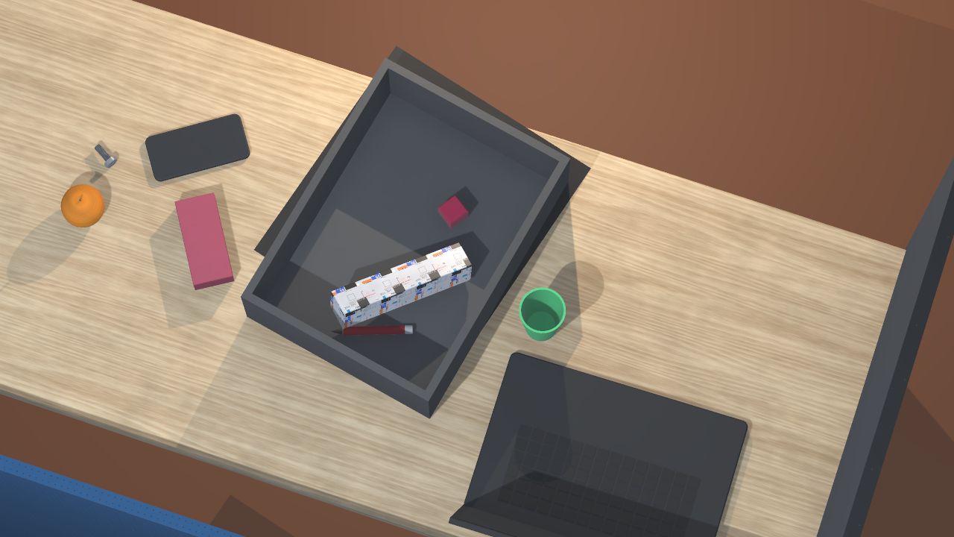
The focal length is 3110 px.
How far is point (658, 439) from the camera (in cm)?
436.8
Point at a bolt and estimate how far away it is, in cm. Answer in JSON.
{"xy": [106, 156], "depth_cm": 446.8}
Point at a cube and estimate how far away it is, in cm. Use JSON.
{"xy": [453, 212], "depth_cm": 442.7}
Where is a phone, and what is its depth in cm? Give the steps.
Location: (197, 148)
Edge pixels: (150, 160), (244, 134)
Apparent span = sqrt((244 - 150)^2 + (160 - 134)^2) = 98 px
True span ≈ 14.0 cm
Distance = focal length * true span / apparent span = 3110 * 14.0 / 98 = 444.3 cm
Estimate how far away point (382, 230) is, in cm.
445.2
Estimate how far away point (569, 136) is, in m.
5.13
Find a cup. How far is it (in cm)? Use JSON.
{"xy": [542, 313], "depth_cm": 442.1}
